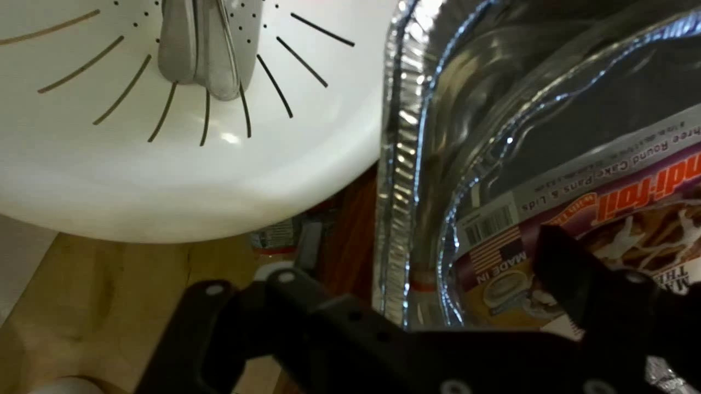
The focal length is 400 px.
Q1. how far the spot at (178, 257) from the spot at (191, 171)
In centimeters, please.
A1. Estimated: 18.2 cm.

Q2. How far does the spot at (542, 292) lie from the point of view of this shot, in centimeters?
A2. It's 23.5 cm away.

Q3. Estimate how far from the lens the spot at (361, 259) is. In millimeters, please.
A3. Roughly 226 mm from the viewpoint.

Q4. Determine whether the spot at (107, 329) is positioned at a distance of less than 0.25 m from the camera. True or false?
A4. false

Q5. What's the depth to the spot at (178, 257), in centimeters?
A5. Looks like 36.5 cm.

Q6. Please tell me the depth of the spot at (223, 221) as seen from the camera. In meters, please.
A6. Depth: 0.190 m.

